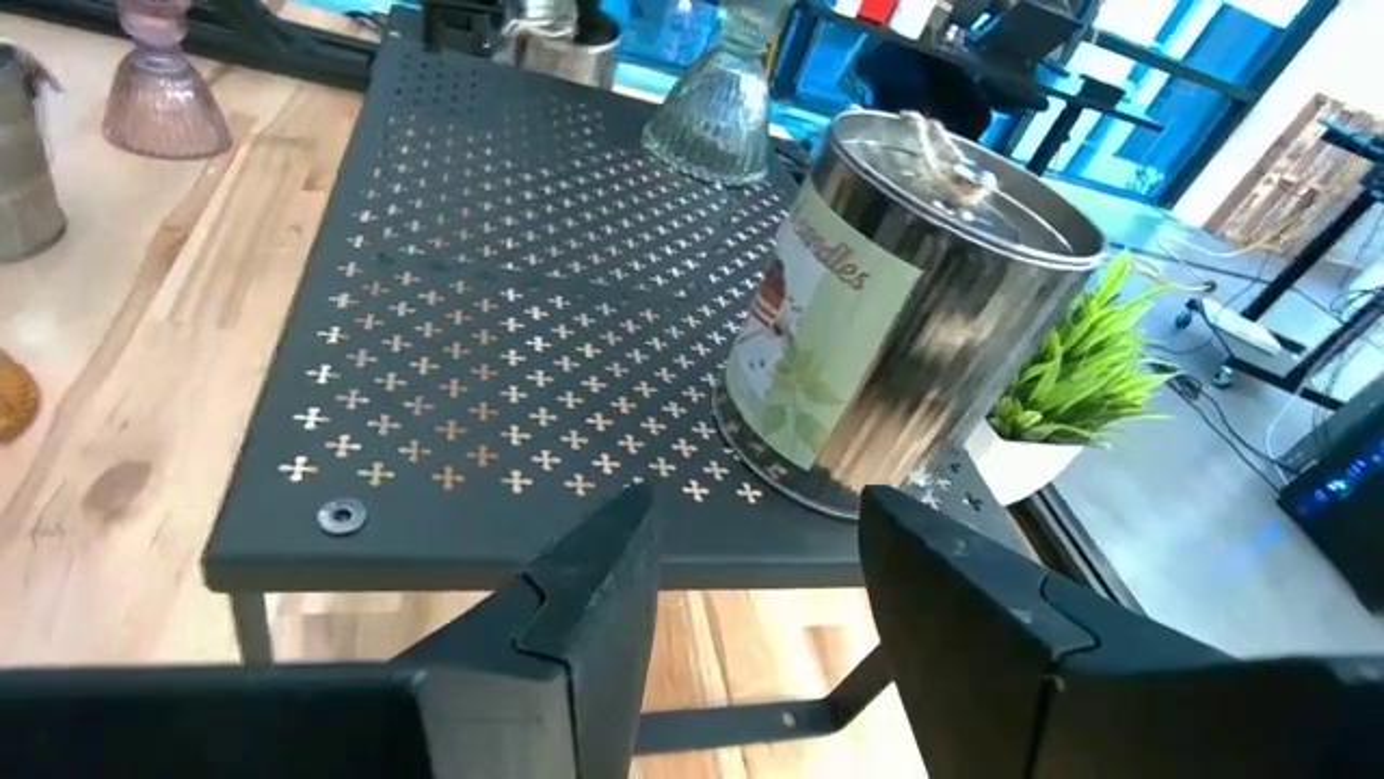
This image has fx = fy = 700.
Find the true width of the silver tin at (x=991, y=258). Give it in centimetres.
Roughly 6.6 centimetres
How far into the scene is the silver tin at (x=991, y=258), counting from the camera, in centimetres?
Roughly 15.1 centimetres
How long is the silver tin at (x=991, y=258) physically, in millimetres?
Roughly 114 millimetres
